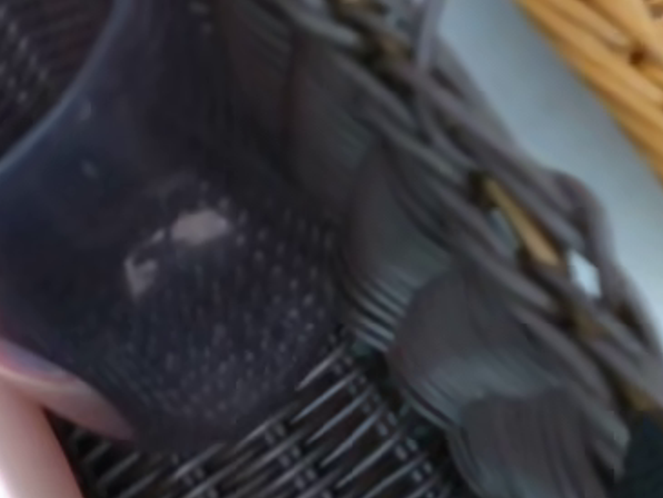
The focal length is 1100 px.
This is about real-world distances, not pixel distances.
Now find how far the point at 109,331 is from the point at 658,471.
Around 12.1 cm.
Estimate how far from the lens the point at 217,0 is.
Around 19.2 cm.
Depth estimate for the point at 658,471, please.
Around 11.5 cm.
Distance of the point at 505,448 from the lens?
Around 19.7 cm.
